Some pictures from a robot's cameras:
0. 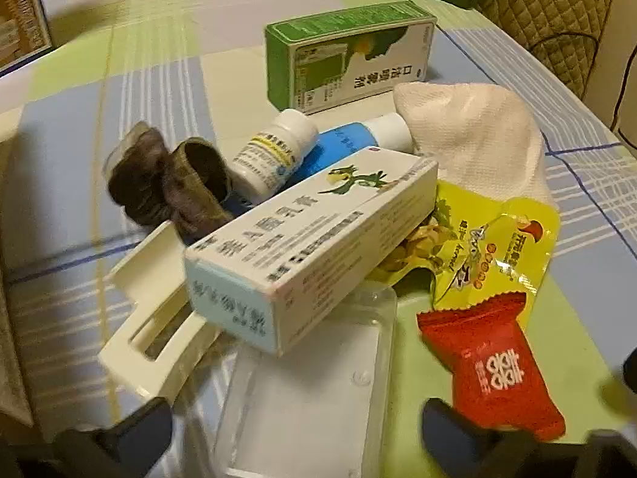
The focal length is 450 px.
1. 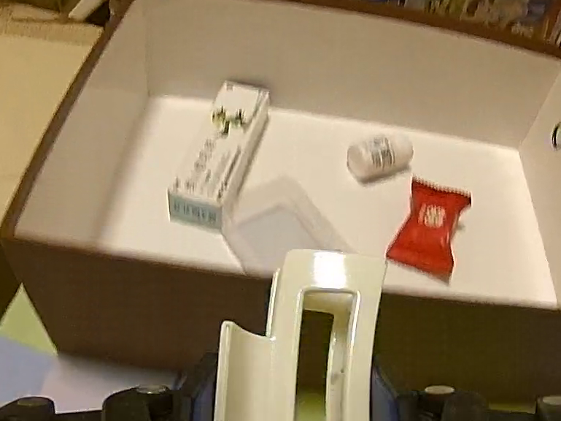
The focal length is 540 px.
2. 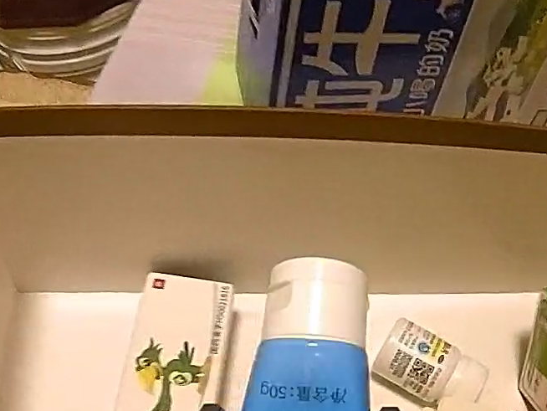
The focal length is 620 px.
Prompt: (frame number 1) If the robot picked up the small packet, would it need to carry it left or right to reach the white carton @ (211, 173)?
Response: left

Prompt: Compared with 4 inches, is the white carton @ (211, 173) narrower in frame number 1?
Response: Yes

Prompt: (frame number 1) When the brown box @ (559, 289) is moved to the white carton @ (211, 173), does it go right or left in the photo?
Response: left

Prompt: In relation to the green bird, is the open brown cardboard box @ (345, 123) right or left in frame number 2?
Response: right

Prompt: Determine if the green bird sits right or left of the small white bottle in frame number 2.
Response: left

